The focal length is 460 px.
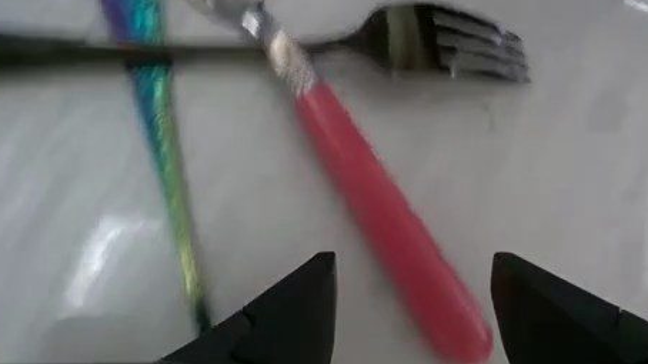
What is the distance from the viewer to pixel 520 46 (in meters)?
0.17

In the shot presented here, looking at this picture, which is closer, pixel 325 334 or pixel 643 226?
pixel 325 334

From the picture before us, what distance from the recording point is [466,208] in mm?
158

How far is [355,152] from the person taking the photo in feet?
0.48

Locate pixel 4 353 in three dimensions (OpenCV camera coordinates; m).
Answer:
(-0.084, 0.045, 0.129)

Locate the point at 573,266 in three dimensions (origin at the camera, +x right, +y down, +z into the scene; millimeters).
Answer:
(92, 31, 161)

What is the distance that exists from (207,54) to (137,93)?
0.03 metres

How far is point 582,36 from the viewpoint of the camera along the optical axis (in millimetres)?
185

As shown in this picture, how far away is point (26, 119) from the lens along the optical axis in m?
0.14

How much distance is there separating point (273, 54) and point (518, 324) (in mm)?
113

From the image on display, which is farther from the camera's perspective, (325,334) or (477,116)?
(477,116)

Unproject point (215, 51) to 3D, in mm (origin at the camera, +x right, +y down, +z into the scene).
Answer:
(-35, -43, 157)

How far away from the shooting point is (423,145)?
160 millimetres

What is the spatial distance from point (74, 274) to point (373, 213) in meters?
0.09

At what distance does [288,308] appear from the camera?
76mm

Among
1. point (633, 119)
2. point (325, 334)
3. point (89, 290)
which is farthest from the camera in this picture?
point (633, 119)

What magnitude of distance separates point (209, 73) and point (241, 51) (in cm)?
1.3

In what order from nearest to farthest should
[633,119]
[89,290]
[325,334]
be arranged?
[325,334] → [89,290] → [633,119]

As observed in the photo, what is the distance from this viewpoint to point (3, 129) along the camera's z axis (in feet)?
0.47

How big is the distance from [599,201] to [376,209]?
93mm

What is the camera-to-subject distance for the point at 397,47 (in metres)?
0.16

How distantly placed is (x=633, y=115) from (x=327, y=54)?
0.429ft
